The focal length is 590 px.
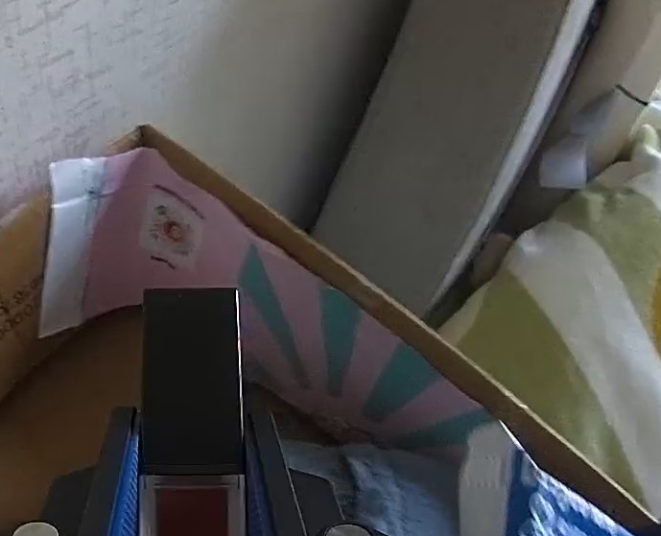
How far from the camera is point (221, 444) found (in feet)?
0.350

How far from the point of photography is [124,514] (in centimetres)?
8.2

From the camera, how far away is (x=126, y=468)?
9.1cm

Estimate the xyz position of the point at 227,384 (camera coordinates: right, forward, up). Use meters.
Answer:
(-0.020, 0.116, -0.023)

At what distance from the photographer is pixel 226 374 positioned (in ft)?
0.383

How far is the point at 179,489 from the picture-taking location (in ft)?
0.328

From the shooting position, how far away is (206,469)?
0.338 ft

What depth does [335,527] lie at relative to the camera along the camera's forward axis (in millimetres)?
80

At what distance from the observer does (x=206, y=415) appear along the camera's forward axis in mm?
110

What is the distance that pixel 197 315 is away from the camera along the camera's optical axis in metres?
0.123
